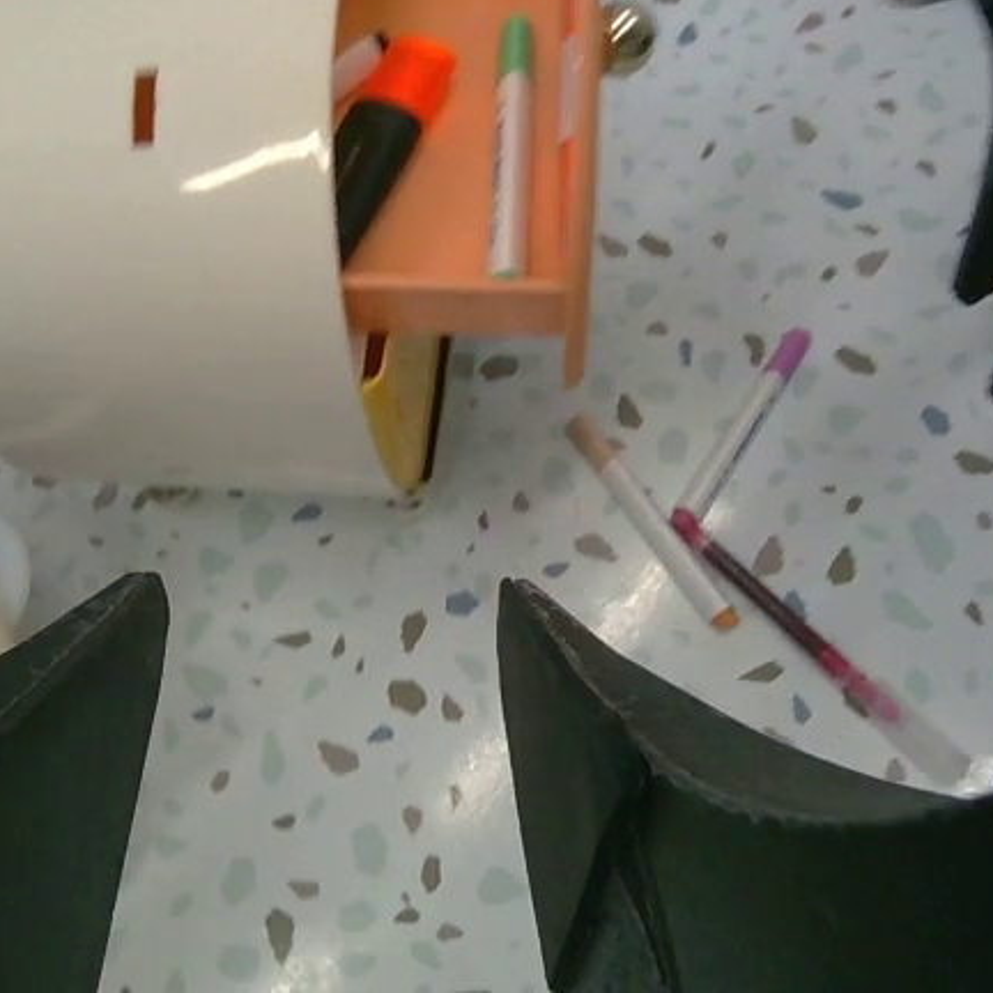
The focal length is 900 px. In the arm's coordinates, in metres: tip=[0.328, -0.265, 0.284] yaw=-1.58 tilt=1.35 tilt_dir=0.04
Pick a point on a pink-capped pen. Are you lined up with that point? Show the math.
Pink-capped pen: at (702, 488)
Where the gripper would land, going straight down: (480, 804)
Offset right in the image ~ 0.113 m
Offset up in the image ~ 0.136 m
Image right, in the arm's axes = (cos(yaw), sin(yaw)) = (cos(-1.58), sin(-1.58)) = (-0.009, -1.000)
Image up, in the arm's axes = (-sin(yaw), cos(yaw)) = (1.000, -0.009)
Move = offset right * image right + offset up * image up = 0.113 * (-0.009, -1.000) + 0.136 * (1.000, -0.009) = (0.135, -0.114) m
Goal = tip + move = (0.328, -0.265) + (0.135, -0.114) = (0.463, -0.379) m
Distance to move = sqrt(0.135**2 + (-0.114)**2) = 0.177 m
Lined up (within 0.02 m)? 0.177 >= 0.02, so no
